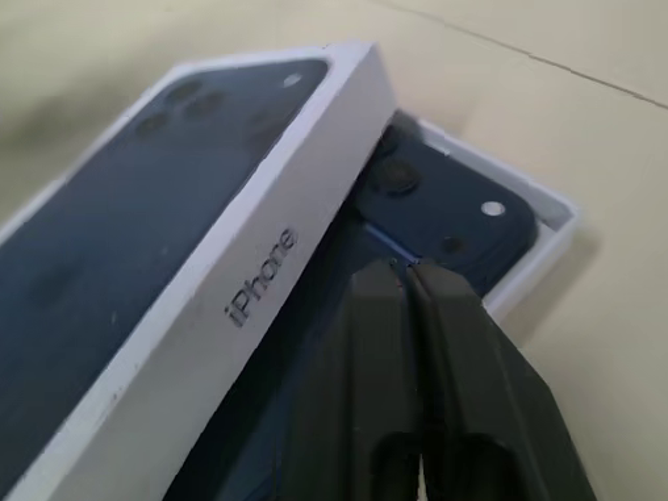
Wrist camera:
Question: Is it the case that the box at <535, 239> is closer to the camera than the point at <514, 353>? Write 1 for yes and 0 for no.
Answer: 0

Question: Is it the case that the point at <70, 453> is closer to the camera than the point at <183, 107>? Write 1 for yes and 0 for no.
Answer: 1

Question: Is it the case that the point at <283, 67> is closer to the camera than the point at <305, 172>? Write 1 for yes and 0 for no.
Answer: 0

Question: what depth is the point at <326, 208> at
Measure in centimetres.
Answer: 13.9 cm

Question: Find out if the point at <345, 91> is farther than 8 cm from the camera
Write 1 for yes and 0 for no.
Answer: 1

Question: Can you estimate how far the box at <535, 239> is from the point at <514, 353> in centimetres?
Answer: 8.5 cm

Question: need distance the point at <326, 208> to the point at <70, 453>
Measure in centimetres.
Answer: 8.0 cm

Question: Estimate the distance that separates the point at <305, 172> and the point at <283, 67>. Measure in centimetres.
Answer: 5.4 cm

